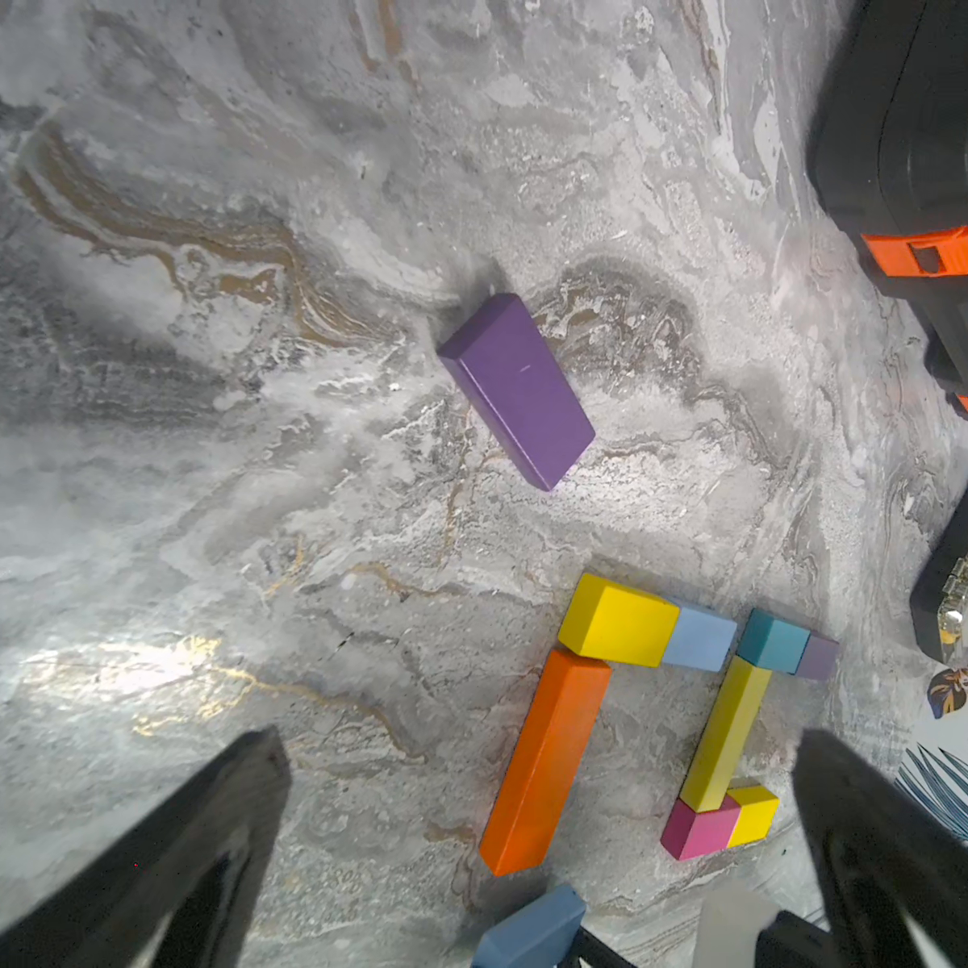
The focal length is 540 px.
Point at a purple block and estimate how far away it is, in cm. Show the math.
Position in the image: (499, 360)
Endpoints: (471, 317), (575, 462)
Size in pixels = sqrt((575 - 471)^2 + (462 - 317)^2) = 178 px
Physical size ≈ 6.1 cm
Depth = focal length * physical size / size in pixels = 540 * 6.1 / 178 = 18.5 cm
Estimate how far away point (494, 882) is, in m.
0.248
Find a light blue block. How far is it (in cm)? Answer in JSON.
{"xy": [531, 936], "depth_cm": 24.5}
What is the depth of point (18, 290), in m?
0.112
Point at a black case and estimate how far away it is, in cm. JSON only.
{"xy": [967, 106], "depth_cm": 21.2}
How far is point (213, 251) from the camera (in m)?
0.131
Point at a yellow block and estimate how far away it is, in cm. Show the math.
Position in the image: (618, 627)
Endpoints: (607, 660), (630, 588)
Size in pixels = sqrt((630 - 607)^2 + (660 - 588)^2) = 76 px
Physical size ≈ 3.1 cm
Depth = focal length * physical size / size in pixels = 540 * 3.1 / 76 = 22.0 cm
